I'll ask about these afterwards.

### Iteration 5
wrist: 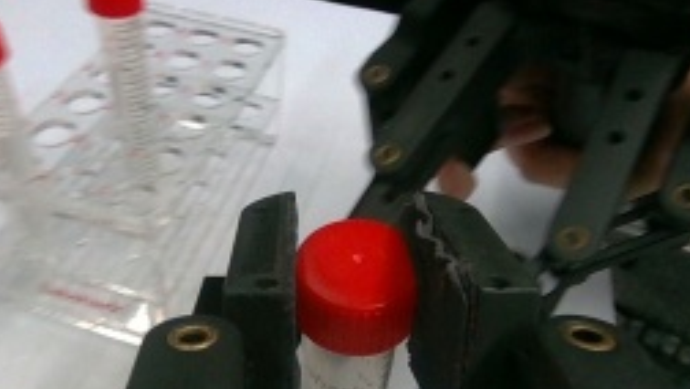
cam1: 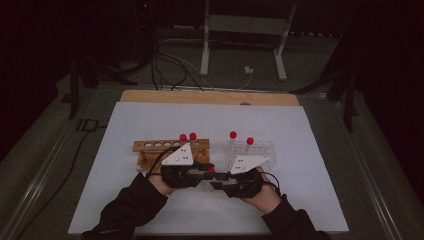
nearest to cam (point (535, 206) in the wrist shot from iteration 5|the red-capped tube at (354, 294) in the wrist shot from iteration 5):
red-capped tube at (354, 294) in the wrist shot from iteration 5
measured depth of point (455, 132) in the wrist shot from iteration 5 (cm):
16.0

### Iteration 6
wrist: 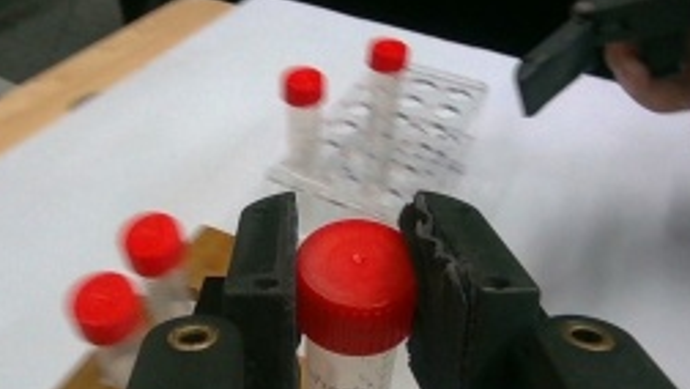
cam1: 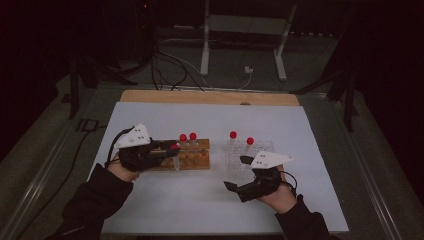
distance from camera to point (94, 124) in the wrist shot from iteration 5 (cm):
24.1
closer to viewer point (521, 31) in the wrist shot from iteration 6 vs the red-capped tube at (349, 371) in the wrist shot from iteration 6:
red-capped tube at (349, 371) in the wrist shot from iteration 6
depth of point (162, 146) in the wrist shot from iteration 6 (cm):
44.9
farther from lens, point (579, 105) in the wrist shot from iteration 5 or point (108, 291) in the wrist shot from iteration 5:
point (108, 291) in the wrist shot from iteration 5
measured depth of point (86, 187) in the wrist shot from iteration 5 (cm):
21.3
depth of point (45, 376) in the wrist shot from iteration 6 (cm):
29.3
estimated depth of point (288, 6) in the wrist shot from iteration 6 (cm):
65.5
